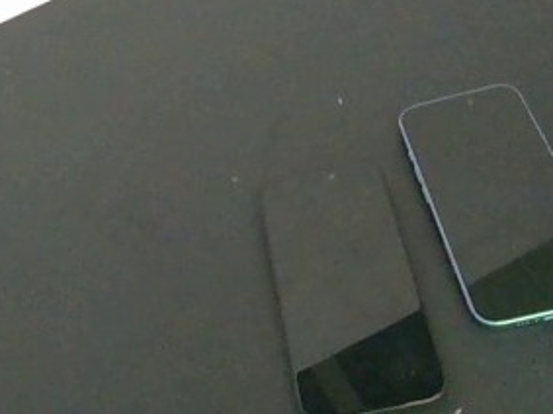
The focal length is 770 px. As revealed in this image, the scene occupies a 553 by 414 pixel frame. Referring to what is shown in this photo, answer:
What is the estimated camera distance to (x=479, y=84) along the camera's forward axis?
0.478 m

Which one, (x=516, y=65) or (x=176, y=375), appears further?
(x=516, y=65)

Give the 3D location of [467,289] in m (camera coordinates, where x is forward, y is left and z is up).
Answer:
(0.390, -0.093, -0.041)

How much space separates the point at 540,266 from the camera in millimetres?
393

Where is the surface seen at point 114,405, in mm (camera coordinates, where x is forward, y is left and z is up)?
(385, 83, -101)

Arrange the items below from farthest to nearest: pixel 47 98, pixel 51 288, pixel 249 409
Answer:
pixel 47 98
pixel 51 288
pixel 249 409

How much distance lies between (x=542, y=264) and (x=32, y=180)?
1.010 feet

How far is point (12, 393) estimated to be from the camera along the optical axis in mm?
397

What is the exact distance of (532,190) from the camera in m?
0.418

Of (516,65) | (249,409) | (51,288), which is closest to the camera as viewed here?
(249,409)

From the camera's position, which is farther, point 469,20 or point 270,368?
point 469,20

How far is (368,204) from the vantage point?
1.413ft

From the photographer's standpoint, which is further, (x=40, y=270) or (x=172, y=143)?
(x=172, y=143)

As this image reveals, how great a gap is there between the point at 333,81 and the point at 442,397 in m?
0.219

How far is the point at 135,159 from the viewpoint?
1.588 feet

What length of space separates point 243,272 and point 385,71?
0.168 m

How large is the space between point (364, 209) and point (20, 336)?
0.204 metres

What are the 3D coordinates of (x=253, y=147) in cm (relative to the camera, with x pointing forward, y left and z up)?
(47.5, 1.6, 3.7)

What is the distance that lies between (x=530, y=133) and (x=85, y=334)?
0.270 meters

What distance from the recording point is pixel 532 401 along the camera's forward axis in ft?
1.181

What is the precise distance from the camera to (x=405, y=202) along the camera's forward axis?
0.435 meters

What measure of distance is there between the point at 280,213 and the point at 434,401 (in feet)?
0.436

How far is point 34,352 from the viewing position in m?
0.411
